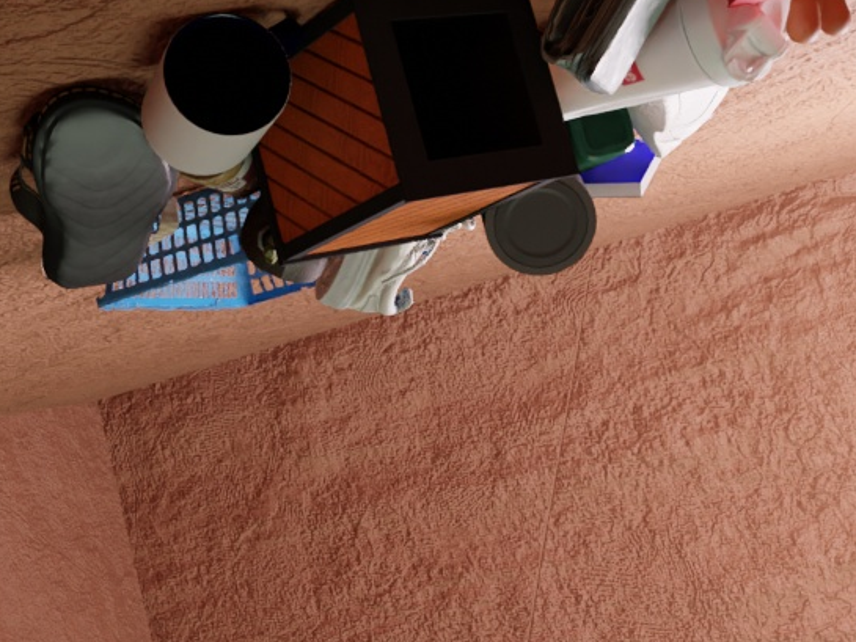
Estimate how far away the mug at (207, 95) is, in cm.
91.4
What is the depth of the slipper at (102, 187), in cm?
105.7
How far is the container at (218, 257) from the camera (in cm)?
151.5
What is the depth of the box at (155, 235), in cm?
124.1
